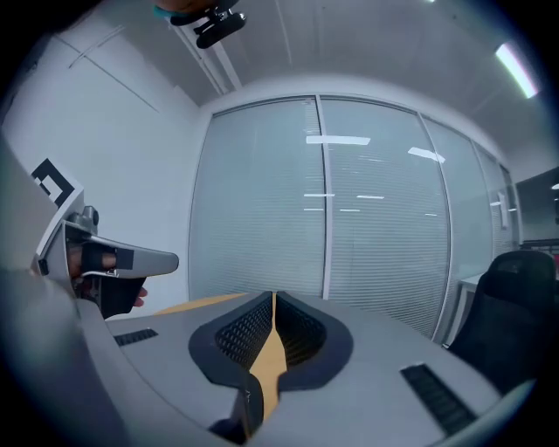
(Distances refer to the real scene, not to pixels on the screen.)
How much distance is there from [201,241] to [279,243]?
55.7cm

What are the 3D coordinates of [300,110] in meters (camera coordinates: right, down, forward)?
(0.149, -0.824, 0.786)

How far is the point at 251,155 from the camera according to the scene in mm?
820

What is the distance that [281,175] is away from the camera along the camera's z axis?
769mm

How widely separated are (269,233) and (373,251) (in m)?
0.60

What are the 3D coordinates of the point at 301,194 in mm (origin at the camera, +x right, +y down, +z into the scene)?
(127, -165, 737)

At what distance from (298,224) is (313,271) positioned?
0.903ft

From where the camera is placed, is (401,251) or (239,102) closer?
(401,251)

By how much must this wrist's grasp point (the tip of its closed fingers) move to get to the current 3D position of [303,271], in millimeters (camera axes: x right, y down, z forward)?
(140, 213, 595)

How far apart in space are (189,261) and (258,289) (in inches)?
22.45

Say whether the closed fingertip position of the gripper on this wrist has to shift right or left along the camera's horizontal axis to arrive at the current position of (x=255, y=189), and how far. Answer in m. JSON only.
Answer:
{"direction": "left", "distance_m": 0.142}

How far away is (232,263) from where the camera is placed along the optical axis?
2.560 feet

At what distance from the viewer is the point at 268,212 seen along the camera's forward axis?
764 mm

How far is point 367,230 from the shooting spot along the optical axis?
2.140 ft

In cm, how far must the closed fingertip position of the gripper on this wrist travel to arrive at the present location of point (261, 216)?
67.7

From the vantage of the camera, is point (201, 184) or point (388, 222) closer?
point (388, 222)

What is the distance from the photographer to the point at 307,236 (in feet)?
2.34

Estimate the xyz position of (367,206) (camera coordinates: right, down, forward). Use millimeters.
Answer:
(494, -94, 662)

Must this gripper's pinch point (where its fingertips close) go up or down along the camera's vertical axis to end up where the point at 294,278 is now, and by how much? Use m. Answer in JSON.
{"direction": "down", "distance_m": 0.261}

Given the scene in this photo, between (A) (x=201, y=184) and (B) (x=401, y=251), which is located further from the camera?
(A) (x=201, y=184)

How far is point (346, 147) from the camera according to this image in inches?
27.81

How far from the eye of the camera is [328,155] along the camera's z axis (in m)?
0.72

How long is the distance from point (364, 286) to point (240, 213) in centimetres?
84.9

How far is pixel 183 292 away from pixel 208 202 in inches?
27.74

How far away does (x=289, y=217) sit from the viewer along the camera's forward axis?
2.427 ft
